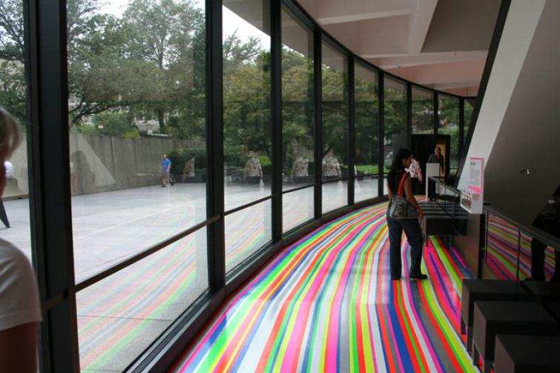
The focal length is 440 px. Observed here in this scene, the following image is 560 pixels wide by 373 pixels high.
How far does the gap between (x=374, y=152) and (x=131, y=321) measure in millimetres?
11095

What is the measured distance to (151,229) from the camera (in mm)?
3172

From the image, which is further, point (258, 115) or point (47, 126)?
point (258, 115)

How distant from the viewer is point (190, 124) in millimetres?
3827

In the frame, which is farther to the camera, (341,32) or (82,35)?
(341,32)

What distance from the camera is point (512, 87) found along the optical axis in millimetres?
4323

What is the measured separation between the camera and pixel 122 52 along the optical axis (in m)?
2.65

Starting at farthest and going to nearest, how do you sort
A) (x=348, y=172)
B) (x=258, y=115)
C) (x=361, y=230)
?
(x=348, y=172)
(x=361, y=230)
(x=258, y=115)

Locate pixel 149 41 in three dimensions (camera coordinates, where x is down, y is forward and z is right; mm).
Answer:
(-998, 3051, -901)

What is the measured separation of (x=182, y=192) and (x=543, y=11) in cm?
325

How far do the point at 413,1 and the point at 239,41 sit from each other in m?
3.73

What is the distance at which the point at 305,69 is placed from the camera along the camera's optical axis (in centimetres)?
822

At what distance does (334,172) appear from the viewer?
10260mm

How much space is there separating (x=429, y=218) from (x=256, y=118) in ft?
9.66

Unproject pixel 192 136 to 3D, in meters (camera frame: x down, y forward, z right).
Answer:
(-0.44, 3.86, -0.76)

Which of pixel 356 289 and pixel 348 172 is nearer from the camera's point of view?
pixel 356 289

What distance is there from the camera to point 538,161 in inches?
221

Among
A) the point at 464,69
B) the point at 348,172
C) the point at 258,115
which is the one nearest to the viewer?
the point at 258,115

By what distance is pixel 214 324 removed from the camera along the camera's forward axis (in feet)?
13.3

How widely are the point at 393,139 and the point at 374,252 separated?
7418 millimetres

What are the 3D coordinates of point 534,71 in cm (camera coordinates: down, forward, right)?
(-107, 410, 238)

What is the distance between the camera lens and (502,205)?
21.8 ft

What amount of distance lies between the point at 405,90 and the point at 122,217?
45.1 ft
